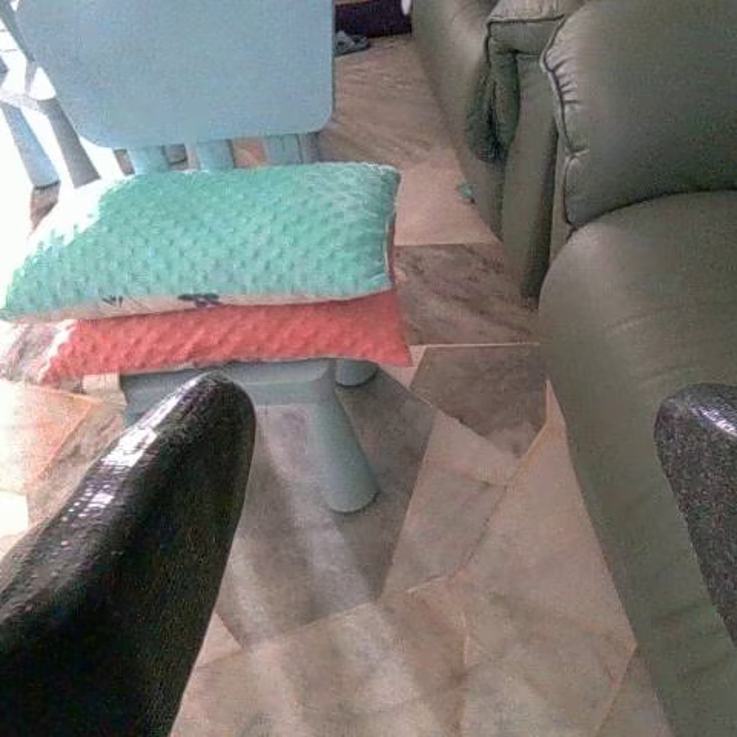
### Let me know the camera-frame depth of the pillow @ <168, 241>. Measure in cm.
The depth is 72.0 cm.

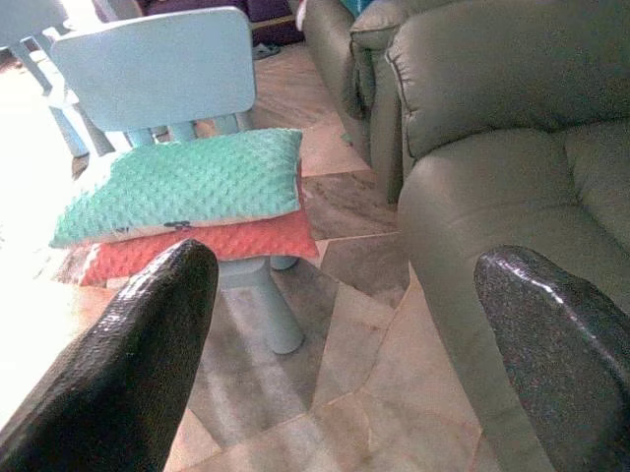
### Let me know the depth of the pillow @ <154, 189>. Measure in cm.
The depth is 71.8 cm.

